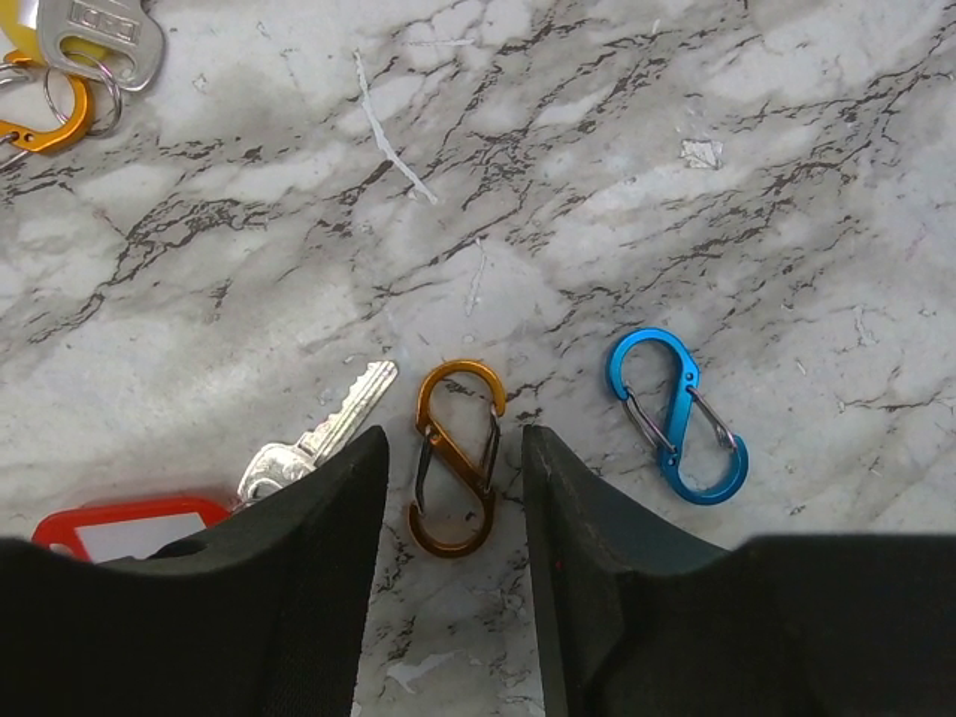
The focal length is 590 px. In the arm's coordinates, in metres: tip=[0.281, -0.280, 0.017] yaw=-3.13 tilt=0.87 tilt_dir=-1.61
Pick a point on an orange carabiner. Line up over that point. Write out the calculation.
Orange carabiner: pixel (475, 477)
Spot straight below the gripper: (454, 437)
Error right in the image ≈ 0.006 m
Error up in the image ≈ -0.011 m
Image right, in the arm's axes = (cos(yaw), sin(yaw)) = (cos(-3.13), sin(-3.13)) = (-1.000, -0.012)
Image up, in the arm's axes = (-sin(yaw), cos(yaw)) = (0.012, -1.000)
Move = error right * image right + error up * image up = 0.006 * (-1.000, -0.012) + (-0.011) * (0.012, -1.000) = (-0.006, 0.011) m
Goal = tip + move = (0.281, -0.280) + (-0.006, 0.011) = (0.275, -0.269) m
Distance to move = sqrt((-0.006)^2 + 0.011^2) = 0.013 m
Lined up before the move (within 0.02 m)? 0.013 < 0.02, so yes
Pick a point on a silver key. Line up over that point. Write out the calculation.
Silver key: pixel (280, 463)
Spot straight below the gripper: (454, 437)
Error right in the image ≈ -0.045 m
Error up in the image ≈ -0.006 m
Image right, in the arm's axes = (cos(yaw), sin(yaw)) = (cos(-3.13), sin(-3.13)) = (-1.000, -0.012)
Image up, in the arm's axes = (-sin(yaw), cos(yaw)) = (0.012, -1.000)
Move = error right * image right + error up * image up = -0.045 * (-1.000, -0.012) + (-0.006) * (0.012, -1.000) = (0.045, 0.007) m
Goal = tip + move = (0.281, -0.280) + (0.045, 0.007) = (0.326, -0.273) m
Distance to move = sqrt(0.045^2 + 0.007^2) = 0.046 m
Lined up before the move (within 0.02 m)? 0.046 >= 0.02, so no
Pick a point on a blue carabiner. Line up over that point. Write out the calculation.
Blue carabiner: pixel (668, 441)
Spot straight below the gripper: (454, 437)
Error right in the image ≈ 0.056 m
Error up in the image ≈ -0.002 m
Image right, in the arm's axes = (cos(yaw), sin(yaw)) = (cos(-3.13), sin(-3.13)) = (-1.000, -0.012)
Image up, in the arm's axes = (-sin(yaw), cos(yaw)) = (0.012, -1.000)
Move = error right * image right + error up * image up = 0.056 * (-1.000, -0.012) + (-0.002) * (0.012, -1.000) = (-0.056, 0.001) m
Goal = tip + move = (0.281, -0.280) + (-0.056, 0.001) = (0.225, -0.279) m
Distance to move = sqrt((-0.056)^2 + 0.001^2) = 0.056 m
Lined up before the move (within 0.02 m)? 0.056 >= 0.02, so no
